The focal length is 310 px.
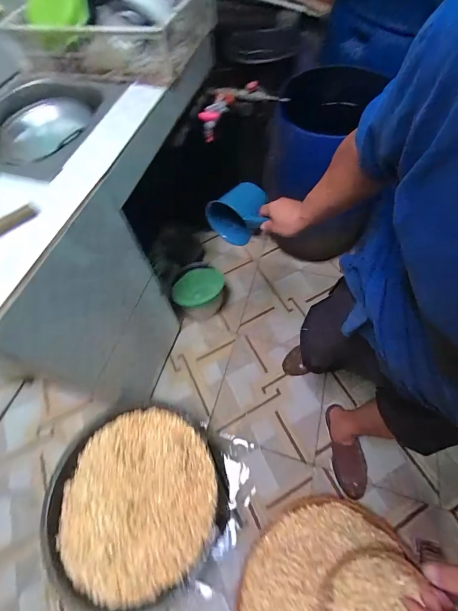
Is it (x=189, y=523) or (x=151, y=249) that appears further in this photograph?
(x=151, y=249)

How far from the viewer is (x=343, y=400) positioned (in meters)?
1.23

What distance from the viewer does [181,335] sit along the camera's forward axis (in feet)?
4.53

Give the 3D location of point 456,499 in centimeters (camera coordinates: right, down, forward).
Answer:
(73.8, 60.7, 110.1)

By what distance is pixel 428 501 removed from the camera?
110.2 cm

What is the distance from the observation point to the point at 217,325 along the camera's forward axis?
1.42 metres

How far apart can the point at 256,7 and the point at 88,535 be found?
7.689 ft

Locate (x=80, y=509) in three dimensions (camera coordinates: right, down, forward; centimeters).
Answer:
(-40.8, 54.2, 93.7)

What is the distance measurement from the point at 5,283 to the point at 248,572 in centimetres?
102.1

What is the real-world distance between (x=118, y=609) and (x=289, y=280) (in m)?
1.19

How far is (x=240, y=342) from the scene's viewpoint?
4.587ft

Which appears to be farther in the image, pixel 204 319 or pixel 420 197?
pixel 204 319

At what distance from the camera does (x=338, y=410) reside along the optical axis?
1175 millimetres

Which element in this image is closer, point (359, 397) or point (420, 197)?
point (420, 197)

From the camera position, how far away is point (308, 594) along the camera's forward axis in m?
0.92

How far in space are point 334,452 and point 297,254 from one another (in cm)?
84.8

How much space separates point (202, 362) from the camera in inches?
53.09

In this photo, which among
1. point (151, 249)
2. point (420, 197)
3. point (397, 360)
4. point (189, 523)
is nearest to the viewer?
point (420, 197)

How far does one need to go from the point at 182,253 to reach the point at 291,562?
1270 mm

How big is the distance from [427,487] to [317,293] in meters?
0.77

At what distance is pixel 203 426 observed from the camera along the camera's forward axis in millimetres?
1262

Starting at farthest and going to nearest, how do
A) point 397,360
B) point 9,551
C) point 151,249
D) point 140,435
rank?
point 151,249, point 9,551, point 140,435, point 397,360

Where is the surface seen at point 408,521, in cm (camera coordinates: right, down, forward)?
(55.9, 65.1, 106.5)
